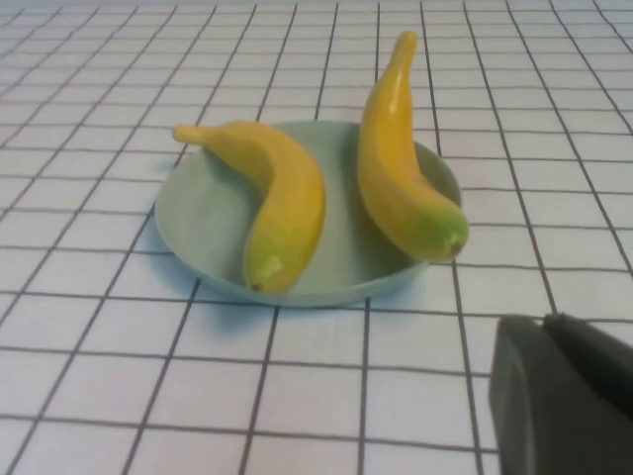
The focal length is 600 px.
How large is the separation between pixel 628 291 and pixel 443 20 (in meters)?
0.499

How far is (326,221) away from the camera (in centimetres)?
40.0

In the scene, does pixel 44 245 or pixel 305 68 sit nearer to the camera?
pixel 44 245

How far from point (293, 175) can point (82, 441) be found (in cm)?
18.0

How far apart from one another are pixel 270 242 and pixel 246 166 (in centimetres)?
12.5

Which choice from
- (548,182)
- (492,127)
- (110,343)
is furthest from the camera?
(492,127)

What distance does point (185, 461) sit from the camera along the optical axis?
0.263 metres

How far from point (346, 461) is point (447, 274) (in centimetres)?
14.1

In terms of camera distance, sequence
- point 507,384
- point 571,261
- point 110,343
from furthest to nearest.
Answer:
1. point 571,261
2. point 110,343
3. point 507,384

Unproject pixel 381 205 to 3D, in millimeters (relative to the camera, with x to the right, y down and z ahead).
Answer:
(38, -26, 343)

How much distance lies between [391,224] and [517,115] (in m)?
0.260

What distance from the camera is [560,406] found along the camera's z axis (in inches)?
3.26

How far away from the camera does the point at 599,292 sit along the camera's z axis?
34.5 centimetres

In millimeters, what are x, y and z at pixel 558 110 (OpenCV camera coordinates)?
(215, -124, 535)

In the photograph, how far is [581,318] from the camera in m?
0.329

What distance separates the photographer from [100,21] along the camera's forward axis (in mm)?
767

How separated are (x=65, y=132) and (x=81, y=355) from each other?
0.277m

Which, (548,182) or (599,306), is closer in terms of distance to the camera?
(599,306)

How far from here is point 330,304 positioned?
33.2cm

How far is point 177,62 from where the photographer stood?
646 millimetres

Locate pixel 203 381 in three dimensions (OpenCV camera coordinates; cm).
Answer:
(-5.5, 6.5, 29.8)

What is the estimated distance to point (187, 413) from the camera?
0.927ft

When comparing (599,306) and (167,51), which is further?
(167,51)
